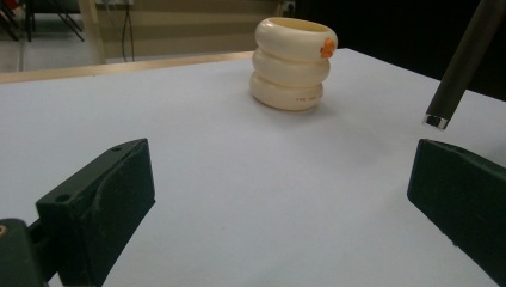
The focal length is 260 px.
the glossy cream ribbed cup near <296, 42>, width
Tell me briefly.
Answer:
roughly 97 mm
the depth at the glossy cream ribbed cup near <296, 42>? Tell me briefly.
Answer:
Estimated at 287 mm.
